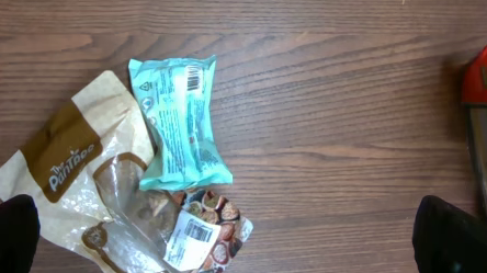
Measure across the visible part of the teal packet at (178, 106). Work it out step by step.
Actual span ≈ 12.5 cm
Edge pixels: (174, 58), (187, 187)
Apparent span = √((187 - 174)² + (187 - 58)²) = 130 px
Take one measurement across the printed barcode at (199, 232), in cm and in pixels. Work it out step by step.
Actual span ≈ 2.3 cm
Edge pixels: (186, 226), (210, 238)
Apparent span = √((210 - 186)² + (238 - 226)²) = 27 px
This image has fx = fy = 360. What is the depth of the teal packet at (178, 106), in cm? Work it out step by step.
Distance from the camera = focal length · actual span / apparent span = 360 · 12.5 / 130 = 34.6 cm
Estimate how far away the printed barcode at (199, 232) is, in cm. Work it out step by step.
Distance from the camera = focal length · actual span / apparent span = 360 · 2.3 / 27 = 30.7 cm
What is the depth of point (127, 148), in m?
0.317
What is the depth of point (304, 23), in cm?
38.7
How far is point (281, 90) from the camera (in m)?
0.377
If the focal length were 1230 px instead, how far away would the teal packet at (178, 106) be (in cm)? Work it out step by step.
Distance from the camera = focal length · actual span / apparent span = 1230 · 12.5 / 130 = 118.3 cm
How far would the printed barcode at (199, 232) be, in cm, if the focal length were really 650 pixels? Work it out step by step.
Distance from the camera = focal length · actual span / apparent span = 650 · 2.3 / 27 = 55.4 cm
